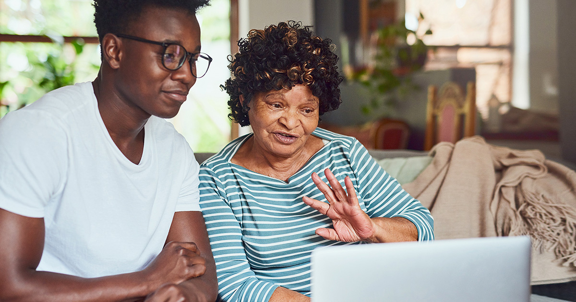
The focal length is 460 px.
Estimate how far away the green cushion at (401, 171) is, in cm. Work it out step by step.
Opposite edges: (376, 162), (432, 158)
True size ≈ 23.8 cm
Size in pixels = √((432 - 376)² + (162 - 158)²) = 56 px
Distance = focal length · true size / size in pixels = 460 · 23.8 / 56 = 195.5 cm
